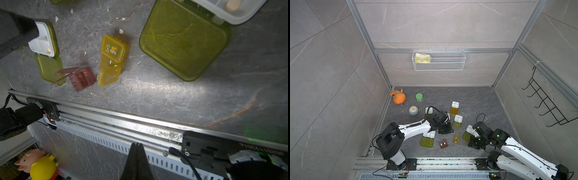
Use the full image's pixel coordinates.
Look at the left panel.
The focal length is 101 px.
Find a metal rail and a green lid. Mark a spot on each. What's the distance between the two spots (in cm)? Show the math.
Metal rail: pixel (124, 123), depth ≈ 24.9 cm
Green lid: pixel (182, 40), depth ≈ 14.0 cm
Gap in the image plane ≈ 17.0 cm
Depth gap = 24.9 - 14.0 = 10.9 cm
Distance = √(gap in the image plane² + depth gap²) = √(17.0² + 10.9²) = 20.2 cm
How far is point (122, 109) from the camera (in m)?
0.236
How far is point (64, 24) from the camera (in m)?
0.215
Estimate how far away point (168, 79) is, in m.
0.170
